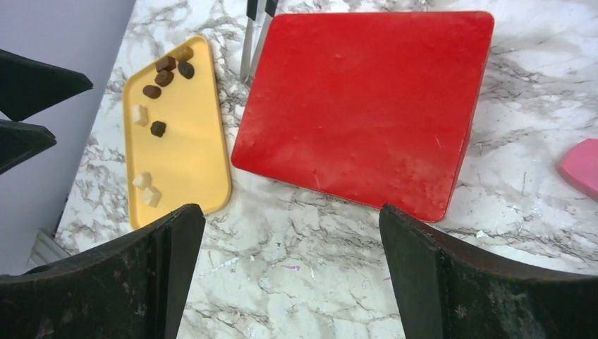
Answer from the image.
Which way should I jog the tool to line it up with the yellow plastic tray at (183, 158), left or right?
Left.
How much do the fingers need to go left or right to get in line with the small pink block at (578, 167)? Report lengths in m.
0.248 metres to the right.
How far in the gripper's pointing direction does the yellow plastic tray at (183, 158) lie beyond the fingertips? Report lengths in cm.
~26.0 centimetres.
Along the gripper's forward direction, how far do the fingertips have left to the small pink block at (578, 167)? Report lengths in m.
~0.090 metres.
